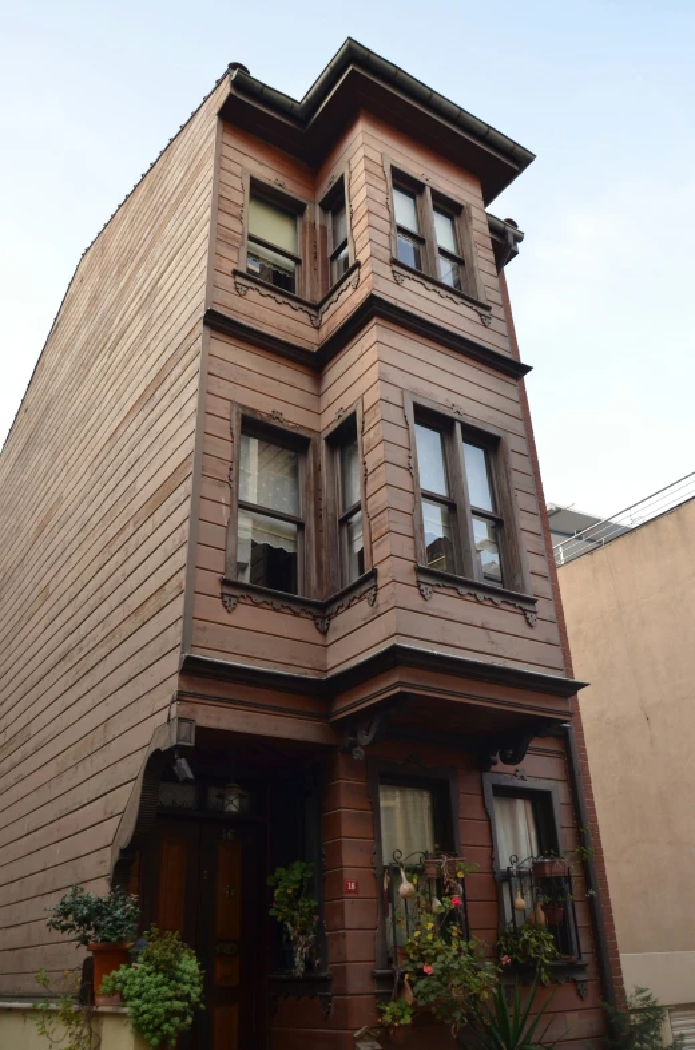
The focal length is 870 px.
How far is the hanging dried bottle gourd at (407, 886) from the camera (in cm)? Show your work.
Edges: (404, 870), (402, 898)
Actual size ≈ 21.2 cm
Apparent size = √((404 − 402)² + (898 − 870)²) = 28 px
Distance from the camera = focal length × actual size / apparent size = 870 × 21.2 / 28 = 658.7 cm
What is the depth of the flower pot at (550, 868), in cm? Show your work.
Edges: (532, 868), (569, 868)
Actual size ≈ 31.9 cm
Apparent size = 569 − 532 = 37 px
Distance from the camera = focal length × actual size / apparent size = 870 × 31.9 / 37 = 750.1 cm
